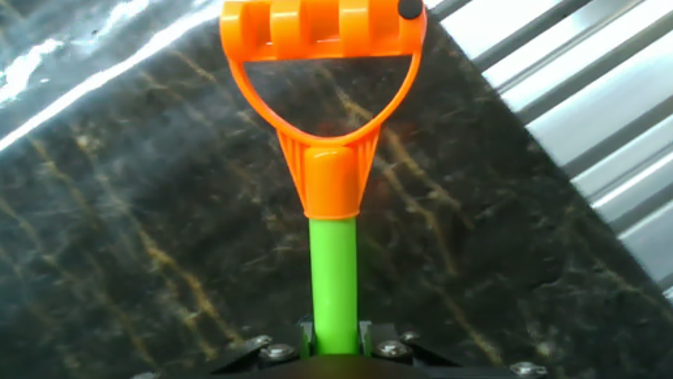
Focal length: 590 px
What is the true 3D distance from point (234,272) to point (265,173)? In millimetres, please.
61 mm
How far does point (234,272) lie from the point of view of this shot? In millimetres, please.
351 mm
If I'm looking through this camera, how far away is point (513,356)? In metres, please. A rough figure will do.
0.33 m
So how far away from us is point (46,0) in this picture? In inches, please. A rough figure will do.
15 in
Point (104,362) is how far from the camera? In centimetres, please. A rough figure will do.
36 cm
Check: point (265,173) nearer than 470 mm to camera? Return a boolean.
true
